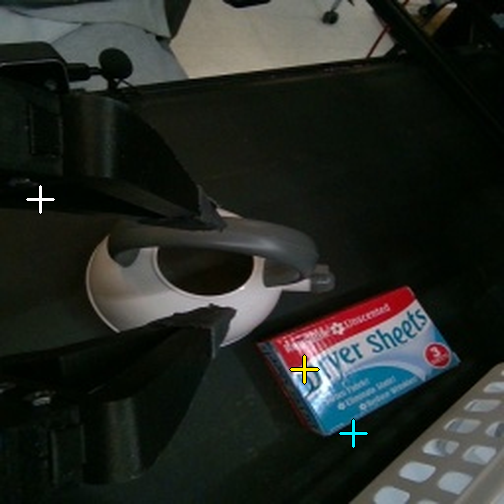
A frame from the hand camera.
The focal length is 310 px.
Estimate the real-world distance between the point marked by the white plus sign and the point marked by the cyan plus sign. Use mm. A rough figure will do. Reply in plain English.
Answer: The real-world distance between the point marked by the white plus sign and the point marked by the cyan plus sign is approximately 290 millimeters.
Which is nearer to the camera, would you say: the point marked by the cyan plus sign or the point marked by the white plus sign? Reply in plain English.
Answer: Depth-wise, of the point marked by the cyan plus sign and the point marked by the white plus sign, the nearer is the point marked by the white plus sign.
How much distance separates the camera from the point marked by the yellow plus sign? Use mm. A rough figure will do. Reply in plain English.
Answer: As far as I can tell, the point marked by the yellow plus sign is 262 millimeters from the camera.
